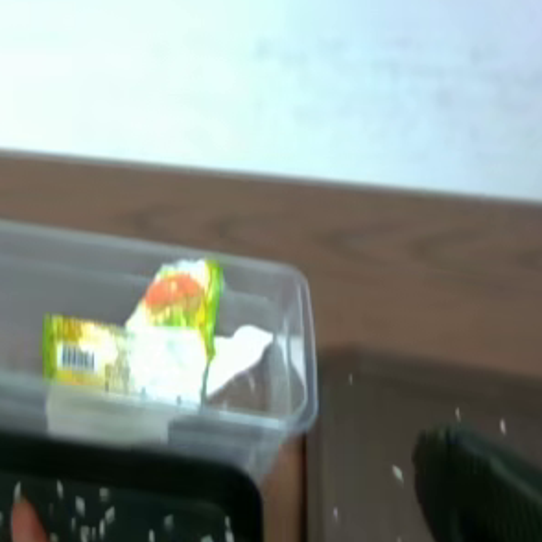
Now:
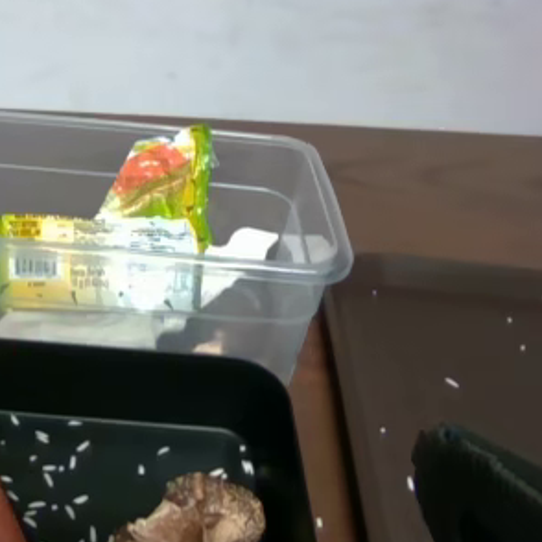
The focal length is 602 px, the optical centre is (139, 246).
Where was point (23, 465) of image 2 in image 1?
[66, 525]
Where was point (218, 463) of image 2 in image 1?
[208, 531]
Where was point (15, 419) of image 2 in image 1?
[60, 485]
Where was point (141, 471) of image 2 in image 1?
[151, 536]
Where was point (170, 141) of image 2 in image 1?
[189, 268]
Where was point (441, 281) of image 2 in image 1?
[409, 369]
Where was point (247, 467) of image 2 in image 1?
[229, 538]
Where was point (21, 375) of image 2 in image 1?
[66, 458]
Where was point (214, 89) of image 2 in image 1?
[238, 148]
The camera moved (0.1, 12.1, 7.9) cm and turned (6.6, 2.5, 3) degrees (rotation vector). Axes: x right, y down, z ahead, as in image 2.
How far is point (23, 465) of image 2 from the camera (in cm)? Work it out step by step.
Match in image 1: (66, 525)
Lens distortion: small
Corrected for the turn = (66, 525) rotated by (-6.6, -2.5, -3) degrees = (51, 621)
Parallax in y = 621 - 465 = 156 px
Pixels from centre = 621 - 246 = 375 px
Depth = (focal length × move down - pixels from centre × move ahead) / parallax = (602 × 12.1 - 375 × 7.9) / 156 = (7284.2 - 2962.5) / 156 = 4321.7 / 156 = 27.7 cm
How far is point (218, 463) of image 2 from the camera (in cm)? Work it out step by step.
Match in image 1: (208, 531)
Lens distortion: small
Corrected for the turn = (208, 531) rotated by (-6.6, -2.5, -3) degrees = (203, 616)
Parallax in y = 616 - 463 = 153 px
Pixels from centre = 616 - 246 = 370 px
Depth = (focal length × move down - pixels from centre × move ahead) / parallax = (602 × 12.1 - 370 × 7.9) / 153 = (7284.2 - 2923) / 153 = 4361.2 / 153 = 28.5 cm
